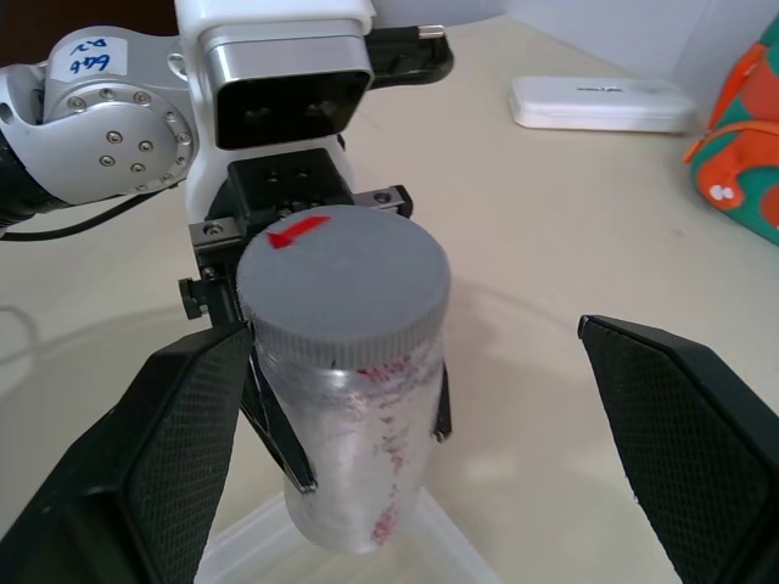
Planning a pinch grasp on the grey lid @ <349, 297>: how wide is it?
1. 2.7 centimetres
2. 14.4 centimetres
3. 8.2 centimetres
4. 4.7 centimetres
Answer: 4. 4.7 centimetres
